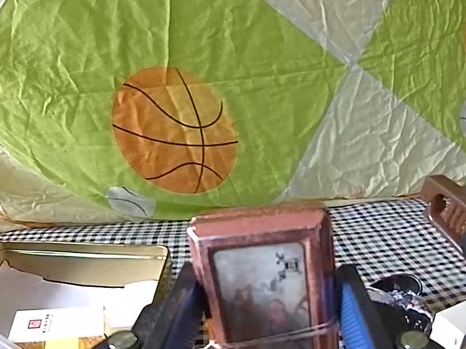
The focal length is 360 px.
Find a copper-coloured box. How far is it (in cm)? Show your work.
Location: (267, 280)
Opposite edges: (208, 310), (337, 297)
Apparent size = sqrt((337 - 208)**2 + (310 - 297)**2) = 130 px
True size ~ 4.1 cm
Distance = focal length * true size / apparent size = 360 * 4.1 / 130 = 11.4 cm
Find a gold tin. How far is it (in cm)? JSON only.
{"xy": [5, 251], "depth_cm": 28.3}
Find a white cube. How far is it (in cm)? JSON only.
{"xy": [462, 327], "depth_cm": 20.5}
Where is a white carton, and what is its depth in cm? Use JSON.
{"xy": [57, 324], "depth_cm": 20.8}
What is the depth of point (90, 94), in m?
0.38
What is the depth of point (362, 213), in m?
0.50
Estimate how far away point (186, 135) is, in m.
0.42
